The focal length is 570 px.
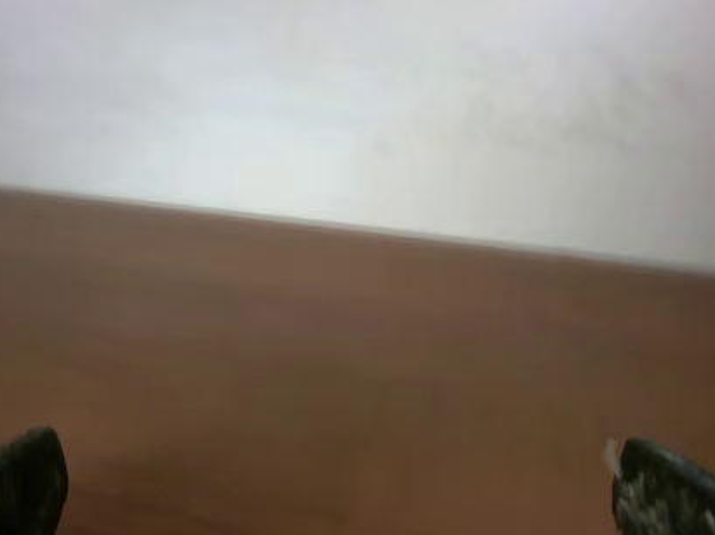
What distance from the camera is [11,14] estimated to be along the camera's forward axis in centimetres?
59.5

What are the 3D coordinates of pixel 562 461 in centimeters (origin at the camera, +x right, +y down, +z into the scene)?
(12.6, 11.9, 35.1)

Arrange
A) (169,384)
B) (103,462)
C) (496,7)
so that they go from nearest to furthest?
1. (103,462)
2. (169,384)
3. (496,7)

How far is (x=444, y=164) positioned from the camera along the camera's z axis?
0.595 m

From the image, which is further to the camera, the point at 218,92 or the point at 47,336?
the point at 218,92

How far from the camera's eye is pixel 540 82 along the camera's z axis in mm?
544

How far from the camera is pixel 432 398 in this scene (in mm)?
396

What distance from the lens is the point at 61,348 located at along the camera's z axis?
41.9 cm

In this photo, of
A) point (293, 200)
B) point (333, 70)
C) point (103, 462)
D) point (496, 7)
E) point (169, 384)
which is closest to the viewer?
point (103, 462)

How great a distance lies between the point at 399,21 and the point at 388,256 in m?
0.231

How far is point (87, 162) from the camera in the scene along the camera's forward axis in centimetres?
66.1

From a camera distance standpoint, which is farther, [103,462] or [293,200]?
[293,200]

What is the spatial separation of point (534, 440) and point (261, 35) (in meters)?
0.451

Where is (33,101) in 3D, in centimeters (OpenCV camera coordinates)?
(-37.5, -19.2, 63.7)

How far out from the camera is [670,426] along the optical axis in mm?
385

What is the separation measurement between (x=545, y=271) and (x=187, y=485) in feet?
1.346

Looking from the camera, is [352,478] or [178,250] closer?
[352,478]

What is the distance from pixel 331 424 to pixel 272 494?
0.213 ft

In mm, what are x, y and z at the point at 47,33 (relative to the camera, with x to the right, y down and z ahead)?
(-338, -255, 598)

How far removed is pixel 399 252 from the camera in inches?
23.63

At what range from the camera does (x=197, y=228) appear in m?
0.624

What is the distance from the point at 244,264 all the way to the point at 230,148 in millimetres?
151

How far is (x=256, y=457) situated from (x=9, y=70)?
55.7 centimetres
